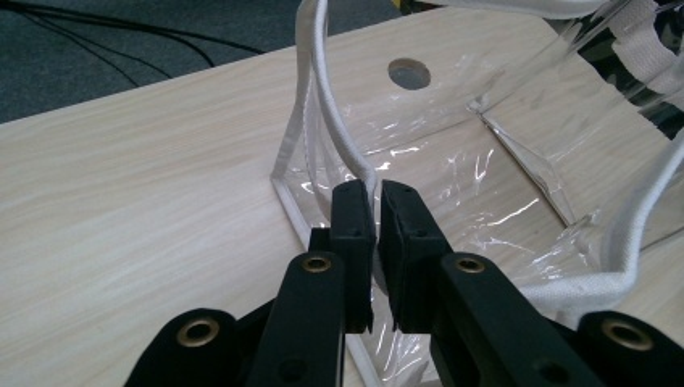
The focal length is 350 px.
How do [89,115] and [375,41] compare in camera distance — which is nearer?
[89,115]

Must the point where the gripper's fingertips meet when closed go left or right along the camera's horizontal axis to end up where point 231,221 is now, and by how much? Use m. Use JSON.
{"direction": "left", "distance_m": 0.102}

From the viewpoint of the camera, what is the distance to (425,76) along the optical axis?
40.5cm

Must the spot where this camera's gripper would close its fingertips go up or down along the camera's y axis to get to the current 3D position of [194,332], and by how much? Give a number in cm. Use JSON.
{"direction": "down", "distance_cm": 1.7}

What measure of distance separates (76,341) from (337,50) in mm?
358

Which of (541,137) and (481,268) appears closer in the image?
(481,268)

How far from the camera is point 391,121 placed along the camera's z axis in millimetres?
365

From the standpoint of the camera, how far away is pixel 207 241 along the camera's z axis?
0.924 ft

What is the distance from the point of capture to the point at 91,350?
0.237 meters

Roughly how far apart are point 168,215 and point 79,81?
109.3cm

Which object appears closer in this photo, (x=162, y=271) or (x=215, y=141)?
(x=162, y=271)

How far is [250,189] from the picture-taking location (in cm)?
30.8

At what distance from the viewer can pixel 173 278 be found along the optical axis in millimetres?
265

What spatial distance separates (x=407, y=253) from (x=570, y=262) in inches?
12.73

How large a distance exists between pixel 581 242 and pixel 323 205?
0.838 ft

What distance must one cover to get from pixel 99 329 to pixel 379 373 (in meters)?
0.202

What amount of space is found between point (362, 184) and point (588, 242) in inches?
13.07

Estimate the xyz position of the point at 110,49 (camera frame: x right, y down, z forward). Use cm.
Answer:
(-76.5, -47.8, 114.6)

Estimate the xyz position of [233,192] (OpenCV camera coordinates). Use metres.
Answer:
(-0.095, -0.001, 0.304)

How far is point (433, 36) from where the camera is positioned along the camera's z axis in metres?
0.440

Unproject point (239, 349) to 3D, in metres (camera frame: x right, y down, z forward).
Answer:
(-0.018, 0.027, 0.062)

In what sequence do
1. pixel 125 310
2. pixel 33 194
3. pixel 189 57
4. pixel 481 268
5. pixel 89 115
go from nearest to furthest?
pixel 481 268, pixel 125 310, pixel 33 194, pixel 89 115, pixel 189 57

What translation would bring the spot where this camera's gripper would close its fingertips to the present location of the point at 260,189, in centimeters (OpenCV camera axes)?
(-8.2, -1.1, 19.6)

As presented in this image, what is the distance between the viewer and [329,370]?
0.048 m

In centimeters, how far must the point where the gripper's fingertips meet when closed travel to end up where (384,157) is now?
23.9

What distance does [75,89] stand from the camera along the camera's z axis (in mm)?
1056

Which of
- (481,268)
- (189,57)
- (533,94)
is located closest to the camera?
(481,268)
